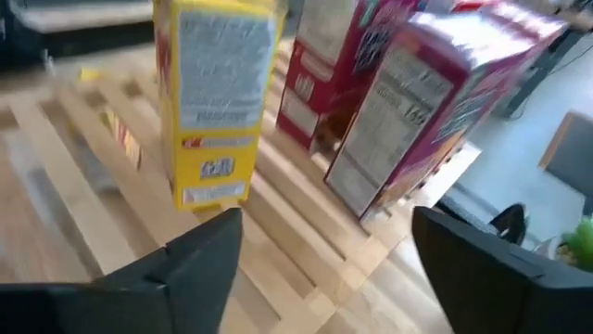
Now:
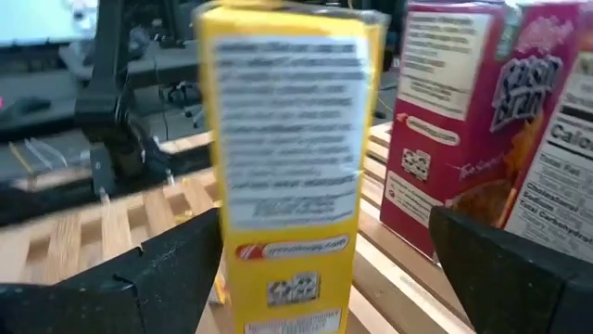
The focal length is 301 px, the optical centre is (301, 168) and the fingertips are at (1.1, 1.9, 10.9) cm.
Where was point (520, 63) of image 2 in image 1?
[375, 30]
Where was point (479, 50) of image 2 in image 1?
[351, 19]
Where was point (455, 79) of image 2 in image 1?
[334, 35]
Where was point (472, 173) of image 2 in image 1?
[338, 98]
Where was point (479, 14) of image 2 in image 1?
out of view
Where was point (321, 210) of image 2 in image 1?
[238, 120]
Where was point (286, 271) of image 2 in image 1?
[214, 156]
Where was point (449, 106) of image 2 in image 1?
[328, 53]
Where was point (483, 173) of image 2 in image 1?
[345, 99]
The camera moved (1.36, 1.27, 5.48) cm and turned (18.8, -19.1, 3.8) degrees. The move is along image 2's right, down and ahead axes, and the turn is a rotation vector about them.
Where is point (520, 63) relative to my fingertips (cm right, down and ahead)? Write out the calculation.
In image 1: (375, 30)
Lens distortion: small
With the camera's turn undone = (375, 30) rotated by (-18.8, 19.1, -3.8) degrees = (475, 119)
Disparity in y = 119 - 63 = 56 px
Pixels from centre = 119 - 168 = -49 px
Depth = (focal length * move down - pixels from centre * move ahead) / disparity = (301 * 1.27 - (-49) * 5.48) / 56 = (382.27 - (-268.52)) / 56 = 650.79 / 56 = 11.6 cm
Right of the camera = (x - centre x) * depth / focal length = (520 - 301) * 11.6 / 301 = 8.4 cm
Down from the camera = (y - centre y) * depth / focal length = (63 - 168) * 11.6 / 301 = -4.0 cm
Offset = (right, down, depth) - fingertips = (8.4, -4.0, 11.6) - (1.1, 1.9, 10.9) = (7.3, -5.9, 0.7) cm
Between the fingers? no
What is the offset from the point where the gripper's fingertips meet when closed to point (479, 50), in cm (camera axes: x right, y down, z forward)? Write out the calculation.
In image 1: (351, 19)
Lens distortion: small
With the camera's turn undone = (351, 19) rotated by (-18.8, 19.1, -3.8) degrees = (446, 113)
Disparity in y = 113 - 50 = 63 px
Pixels from centre = 113 - 168 = -55 px
Depth = (focal length * move down - pixels from centre * move ahead) / disparity = (301 * 1.27 - (-55) * 5.48) / 63 = (382.27 - (-301.4)) / 63 = 683.67 / 63 = 10.9 cm
Right of the camera = (x - centre x) * depth / focal length = (479 - 301) * 10.9 / 301 = 6.4 cm
Down from the camera = (y - centre y) * depth / focal length = (50 - 168) * 10.9 / 301 = -4.3 cm
Offset = (right, down, depth) - fingertips = (6.4, -4.3, 10.9) - (1.1, 1.9, 10.9) = (5.3, -6.2, 0.0) cm
Between the fingers? no
